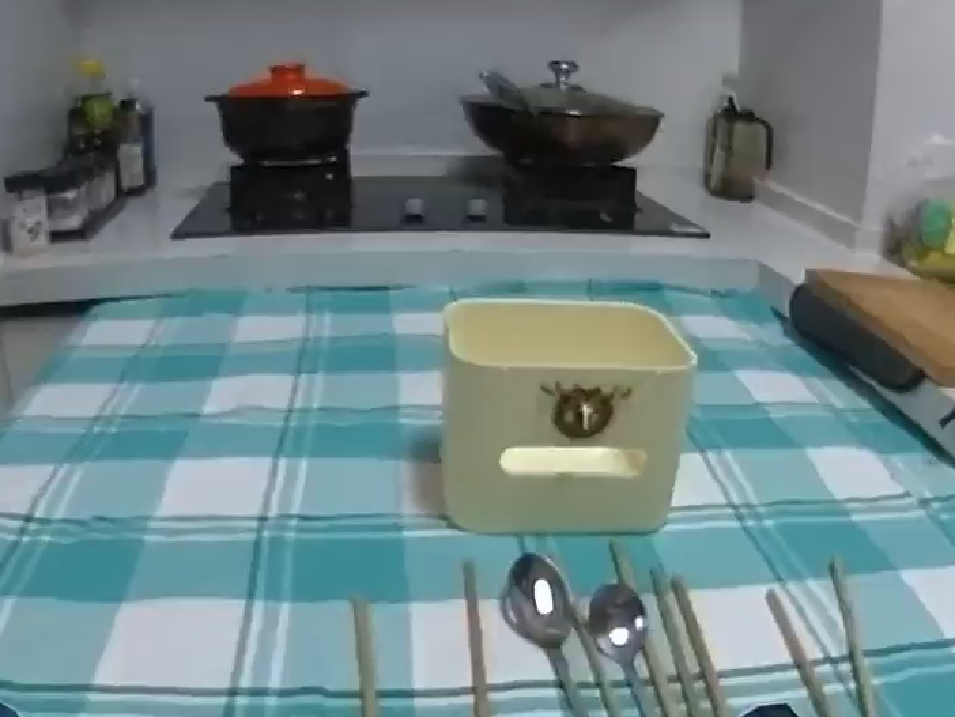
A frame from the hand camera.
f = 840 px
The cream utensil box at [566, 402]: how wide? In millimetres, please. Return JSON.
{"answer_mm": 158}
What's the depth to the wooden board at [943, 328]? In millimetres, please. Return JSON.
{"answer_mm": 720}
Which of these is closer to the viewer: the pot at [286, 119] or the cream utensil box at [566, 402]? Return JSON.
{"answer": "cream utensil box"}
